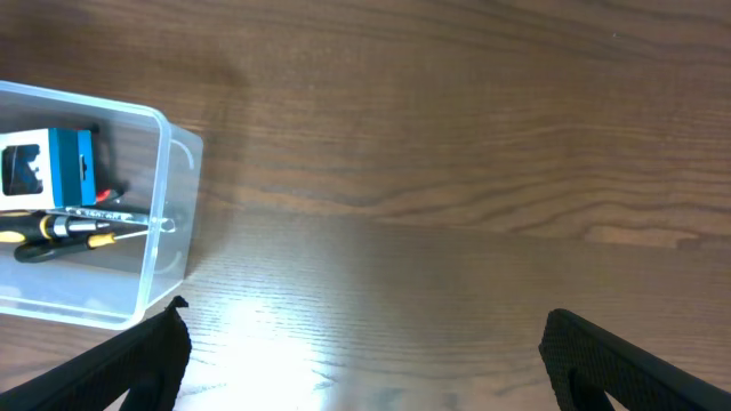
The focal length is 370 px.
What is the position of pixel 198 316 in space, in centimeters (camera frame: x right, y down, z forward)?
(-17.8, 12.3, 40.1)

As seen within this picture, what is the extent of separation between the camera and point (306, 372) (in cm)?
40.2

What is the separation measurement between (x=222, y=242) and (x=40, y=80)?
0.260 meters

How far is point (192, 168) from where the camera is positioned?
373 mm

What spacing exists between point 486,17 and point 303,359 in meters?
0.412

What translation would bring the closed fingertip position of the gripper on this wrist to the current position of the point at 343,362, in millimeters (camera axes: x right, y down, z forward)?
(-20, 137, 306)

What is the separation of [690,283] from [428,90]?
34.8cm

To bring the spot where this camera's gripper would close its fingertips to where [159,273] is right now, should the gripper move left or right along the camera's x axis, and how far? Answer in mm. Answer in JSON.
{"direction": "left", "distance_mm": 178}

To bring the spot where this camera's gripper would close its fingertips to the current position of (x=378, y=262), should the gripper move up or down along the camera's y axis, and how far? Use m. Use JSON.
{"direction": "down", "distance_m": 0.027}

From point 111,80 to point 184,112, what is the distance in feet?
0.282

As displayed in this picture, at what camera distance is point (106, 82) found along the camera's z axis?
1.286 feet

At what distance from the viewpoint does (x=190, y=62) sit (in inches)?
15.35

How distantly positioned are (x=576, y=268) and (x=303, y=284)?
0.293m

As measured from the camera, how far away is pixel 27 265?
398mm

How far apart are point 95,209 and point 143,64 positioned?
16.1 centimetres

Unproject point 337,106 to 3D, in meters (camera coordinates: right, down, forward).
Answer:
(-0.026, -0.102, 0.390)

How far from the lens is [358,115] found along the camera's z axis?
0.390m

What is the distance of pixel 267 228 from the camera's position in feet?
1.300

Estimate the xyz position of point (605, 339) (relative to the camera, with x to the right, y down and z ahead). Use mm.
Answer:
(50, 28, 75)

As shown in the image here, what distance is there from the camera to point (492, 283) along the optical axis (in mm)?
395

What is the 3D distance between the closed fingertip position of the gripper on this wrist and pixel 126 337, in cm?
5.2

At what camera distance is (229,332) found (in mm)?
401
